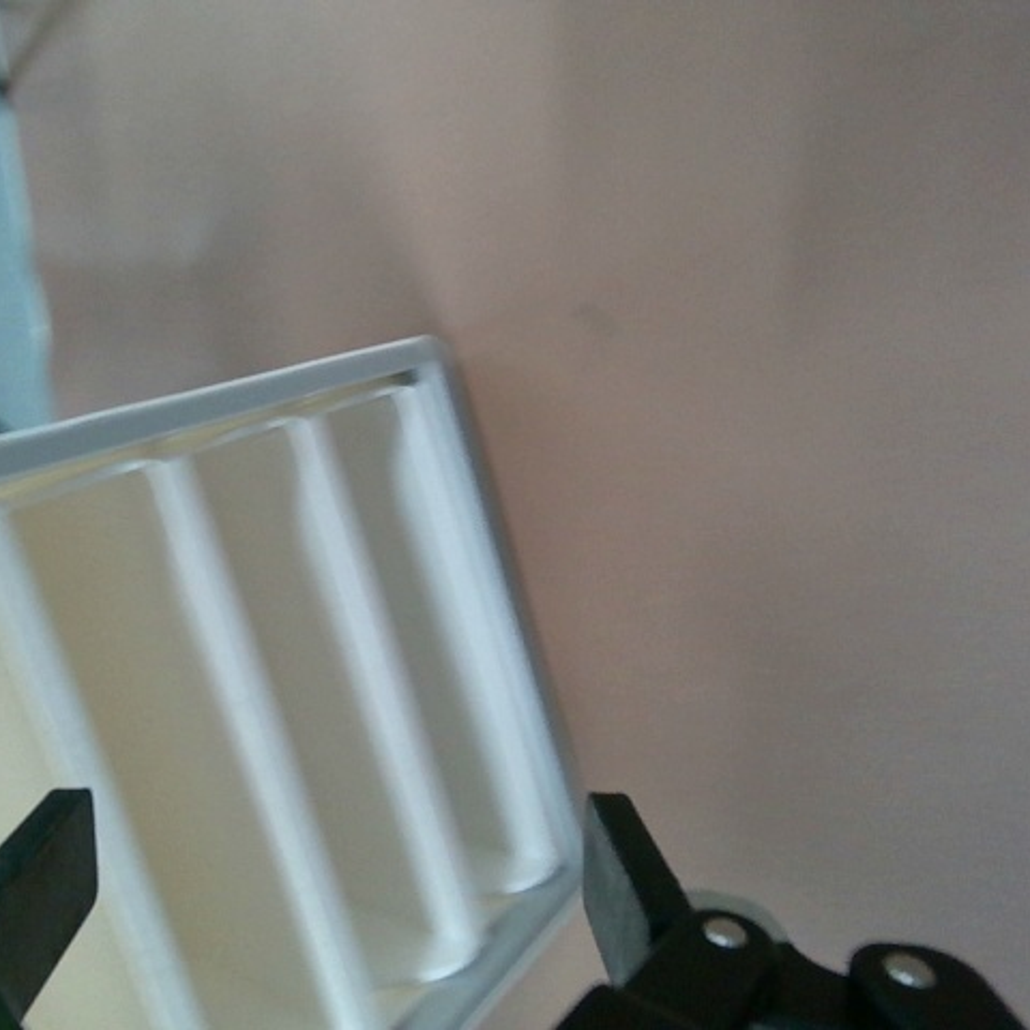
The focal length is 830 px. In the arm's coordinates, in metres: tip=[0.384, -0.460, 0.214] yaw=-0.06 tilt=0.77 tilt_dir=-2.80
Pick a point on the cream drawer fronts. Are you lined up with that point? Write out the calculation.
Cream drawer fronts: at (237, 687)
Spot straight below the gripper: (749, 527)
Offset right in the picture ~ -0.122 m
Offset up in the picture ~ -0.046 m
Picture right, in the arm's axes = (cos(yaw), sin(yaw)) = (cos(-0.06), sin(-0.06)) = (0.998, -0.060)
Picture up, in the arm's axes = (-sin(yaw), cos(yaw)) = (0.060, 0.998)
Move = offset right * picture right + offset up * picture up = -0.122 * (0.998, -0.060) + (-0.046) * (0.060, 0.998) = (-0.125, -0.039) m
Goal = tip + move = (0.384, -0.460) + (-0.125, -0.039) = (0.259, -0.499) m
Length of the move = sqrt((-0.125)**2 + (-0.039)**2) = 0.131 m
Lined up (within 0.02 m)? 0.131 >= 0.02, so no
